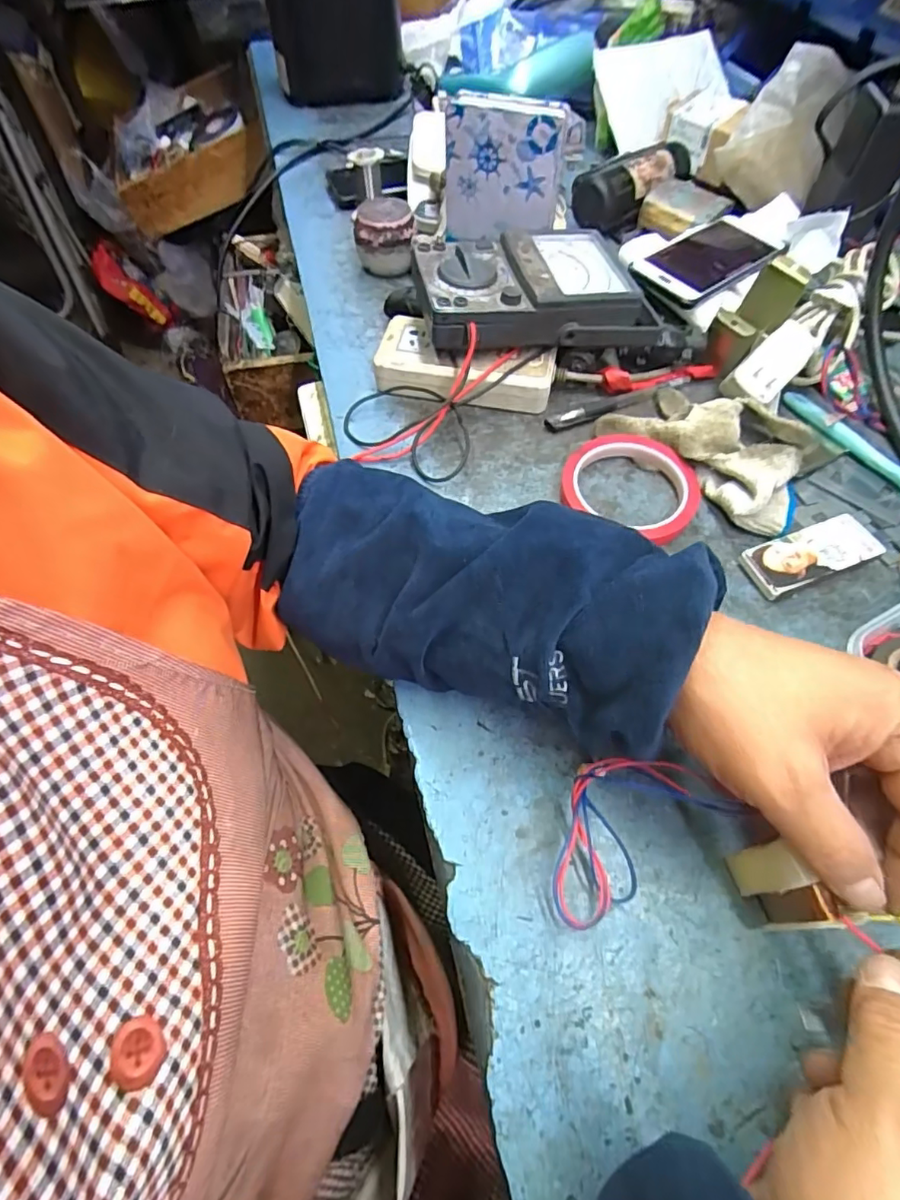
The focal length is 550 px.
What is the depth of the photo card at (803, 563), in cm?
38.2
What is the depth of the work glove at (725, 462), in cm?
42.2
